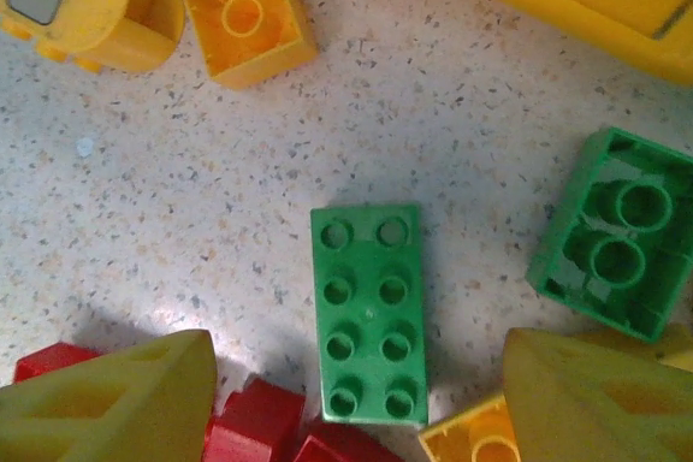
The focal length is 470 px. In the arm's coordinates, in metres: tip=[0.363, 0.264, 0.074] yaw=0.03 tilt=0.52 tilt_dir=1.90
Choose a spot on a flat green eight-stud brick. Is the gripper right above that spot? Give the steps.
Flat green eight-stud brick: at (368, 312)
Spot straight below the gripper: (382, 304)
Gap right in the image ≈ -0.004 m
Gap up in the image ≈ -0.003 m
Image right, in the arm's axes = (cos(yaw), sin(yaw)) = (cos(0.03), sin(0.03)) = (1.000, 0.030)
Image up, in the arm's axes = (-sin(yaw), cos(yaw)) = (-0.030, 1.000)
Move = gap right × image right + gap up × image up = -0.004 × (1.000, 0.030) + (-0.003) × (-0.030, 1.000) = (-0.004, -0.003) m
Goal = tip + move = (0.363, 0.264) + (-0.004, -0.003) = (0.359, 0.261) m
Distance to move = √((-0.004)² + (-0.003)²) = 0.005 m
Lined up (within 0.02 m)? 0.005 < 0.02, so yes
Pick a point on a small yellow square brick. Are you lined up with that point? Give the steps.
Small yellow square brick: at (248, 15)
Spot straight below the gripper: (382, 304)
Gap right in the image ≈ -0.040 m
Gap up in the image ≈ 0.087 m
Image right, in the arm's axes = (cos(yaw), sin(yaw)) = (cos(0.03), sin(0.03)) = (1.000, 0.030)
Image up, in the arm's axes = (-sin(yaw), cos(yaw)) = (-0.030, 1.000)
Move = gap right × image right + gap up × image up = -0.040 × (1.000, 0.030) + 0.087 × (-0.030, 1.000) = (-0.043, 0.086) m
Goal = tip + move = (0.363, 0.264) + (-0.043, 0.086) = (0.320, 0.350) m
Distance to move = √((-0.043)² + 0.086²) = 0.096 m
Lined up (within 0.02 m)? 0.096 ≥ 0.02, so no
